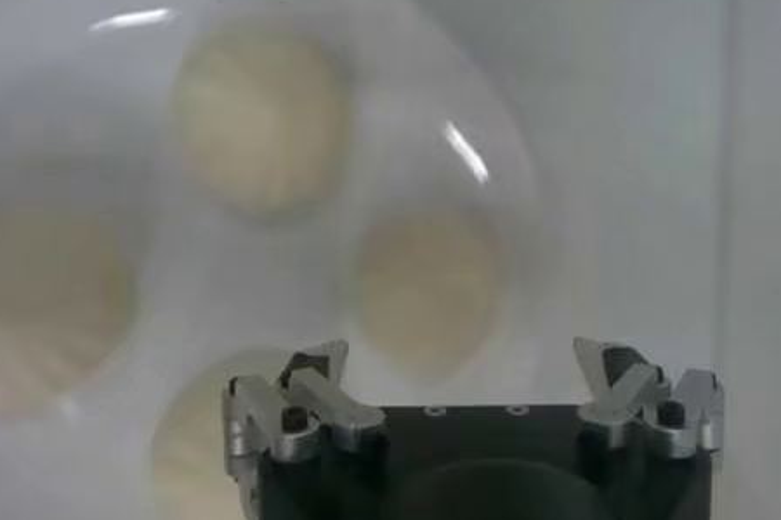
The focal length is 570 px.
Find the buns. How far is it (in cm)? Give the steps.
Pixel: (262, 118)
Opposite edges: (262, 26), (262, 214)
Span in the image = 214 − 26 = 188 px
Real span ≈ 9.4 cm
Distance = focal length × real span ÷ span in the image = 570 × 9.4 ÷ 188 = 28.5 cm
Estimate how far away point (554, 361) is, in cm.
36.7
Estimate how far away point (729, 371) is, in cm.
41.1
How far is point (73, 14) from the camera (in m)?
0.249
